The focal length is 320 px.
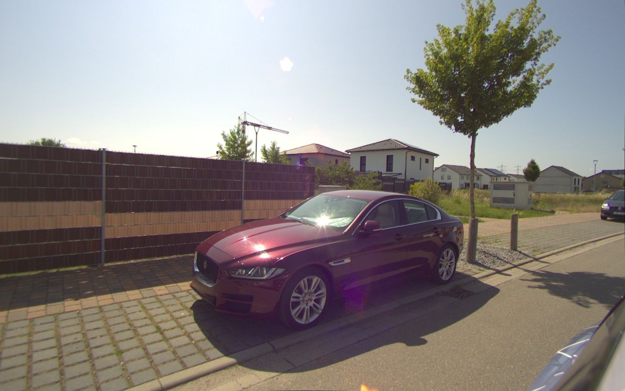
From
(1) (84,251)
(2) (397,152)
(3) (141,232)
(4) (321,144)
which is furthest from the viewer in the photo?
(4) (321,144)

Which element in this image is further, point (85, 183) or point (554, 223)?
point (554, 223)

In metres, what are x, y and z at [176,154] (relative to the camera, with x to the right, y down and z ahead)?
(-2.45, -0.66, 6.02)

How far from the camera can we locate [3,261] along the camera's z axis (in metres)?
4.56

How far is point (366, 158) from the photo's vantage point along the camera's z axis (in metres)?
47.1

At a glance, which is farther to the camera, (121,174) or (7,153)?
(121,174)

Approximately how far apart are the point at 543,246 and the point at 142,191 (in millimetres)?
9412

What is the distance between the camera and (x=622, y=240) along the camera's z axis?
32.1 feet

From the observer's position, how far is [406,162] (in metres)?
43.2

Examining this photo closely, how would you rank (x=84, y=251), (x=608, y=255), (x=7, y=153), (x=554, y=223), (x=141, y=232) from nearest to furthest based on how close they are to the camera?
(x=7, y=153) < (x=84, y=251) < (x=141, y=232) < (x=608, y=255) < (x=554, y=223)

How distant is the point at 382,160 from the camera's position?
45442mm

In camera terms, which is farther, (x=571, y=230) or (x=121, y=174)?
(x=571, y=230)

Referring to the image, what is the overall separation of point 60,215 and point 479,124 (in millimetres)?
8775

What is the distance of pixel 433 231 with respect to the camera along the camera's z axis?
489 cm

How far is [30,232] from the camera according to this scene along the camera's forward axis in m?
4.72

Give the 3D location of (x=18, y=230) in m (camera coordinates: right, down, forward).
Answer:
(-4.19, 0.53, 4.67)

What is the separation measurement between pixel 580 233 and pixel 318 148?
44.3 metres

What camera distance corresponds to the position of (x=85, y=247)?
5.17m

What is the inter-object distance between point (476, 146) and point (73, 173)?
800 cm

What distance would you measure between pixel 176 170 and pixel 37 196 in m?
2.05

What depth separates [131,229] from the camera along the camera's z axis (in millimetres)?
5598

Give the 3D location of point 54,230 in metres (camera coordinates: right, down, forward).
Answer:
(-3.87, 0.57, 4.92)

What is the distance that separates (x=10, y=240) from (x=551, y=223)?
16381 mm
